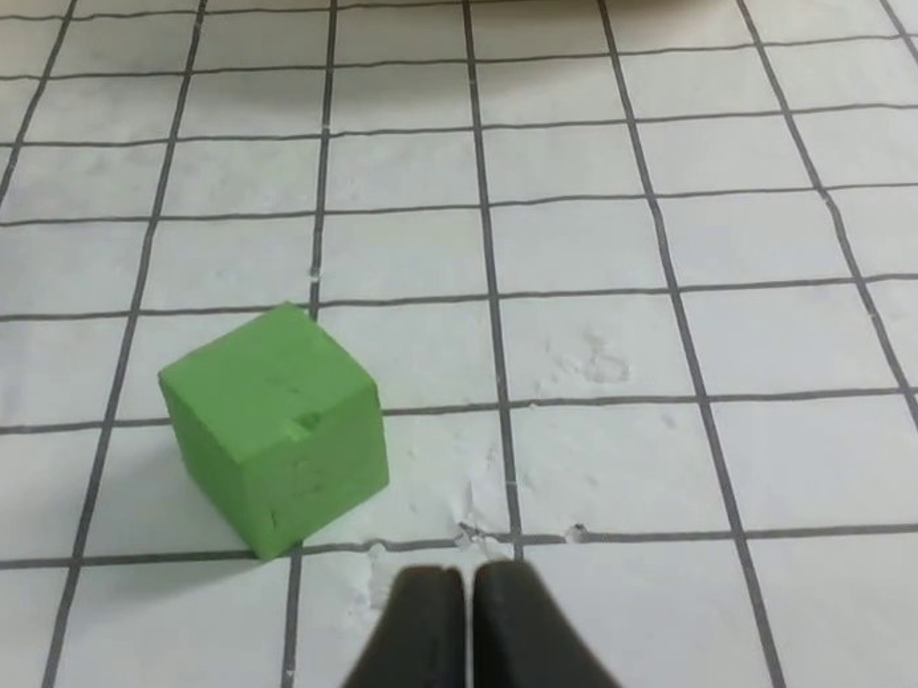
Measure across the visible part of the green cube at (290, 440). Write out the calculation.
Physical span ≈ 4.7 cm
Opposite edges: (223, 336), (339, 516)
Span in the image = √((339 - 223)² + (516 - 336)²) = 214 px
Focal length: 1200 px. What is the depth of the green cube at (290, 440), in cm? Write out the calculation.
Distance from the camera = focal length × physical span / span in the image = 1200 × 4.7 / 214 = 26.4 cm
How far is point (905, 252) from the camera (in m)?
0.324
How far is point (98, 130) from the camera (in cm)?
38.4
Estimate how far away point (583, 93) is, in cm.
38.6
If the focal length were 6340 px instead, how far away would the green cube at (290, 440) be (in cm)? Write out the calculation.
Distance from the camera = focal length × physical span / span in the image = 6340 × 4.7 / 214 = 139.2 cm
